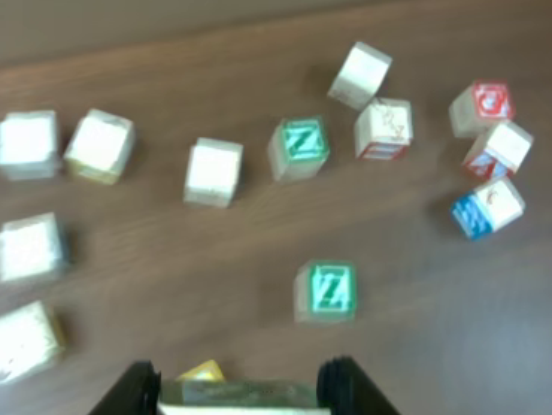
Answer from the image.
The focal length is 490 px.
Prompt: What's the camera depth reading for the oval-marked cube seen at (491,206)? Reply in plain English.
Response: It's roughly 33.3cm from the lens.

Prompt: will need to grip the oval-marked cube seen at (491,206), how wide is it
Reply in plain English.
Response: Probably around 3.0cm.

Prompt: The oval-marked cube seen at (491,206) length? Reply in plain English.
Response: I'd put the oval-marked cube seen at (491,206) at 4.3cm.

